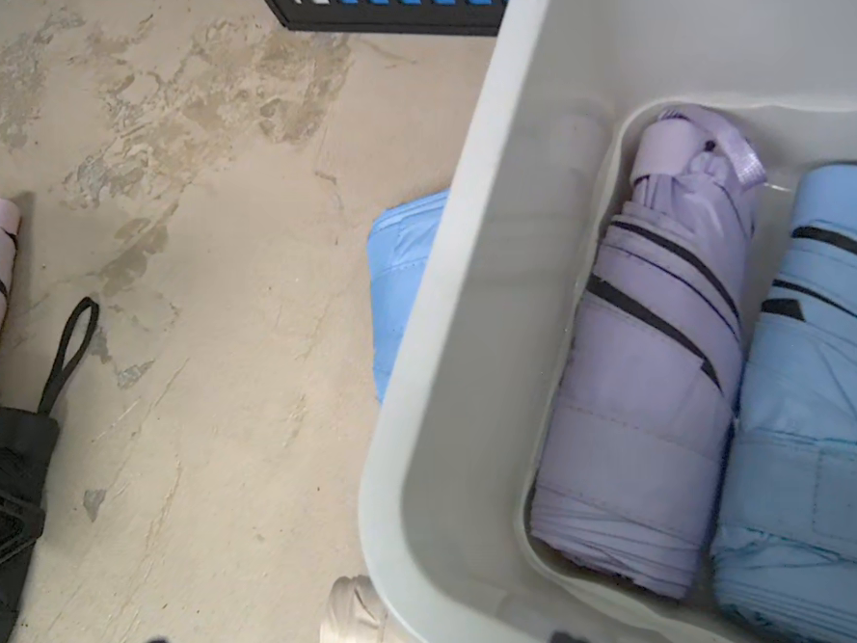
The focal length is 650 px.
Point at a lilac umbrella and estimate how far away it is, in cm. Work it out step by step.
Location: (649, 359)
Opposite edges: (606, 574), (711, 110)
Apparent size = √((711 − 606)² + (574 − 110)²) = 476 px
Physical size ≈ 16.3 cm
Depth = focal length × physical size ÷ apparent size = 650 × 16.3 ÷ 476 = 22.3 cm
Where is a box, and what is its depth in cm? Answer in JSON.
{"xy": [450, 300], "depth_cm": 16.5}
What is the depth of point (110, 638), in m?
0.344
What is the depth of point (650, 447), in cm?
21.7
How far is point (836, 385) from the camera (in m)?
0.210
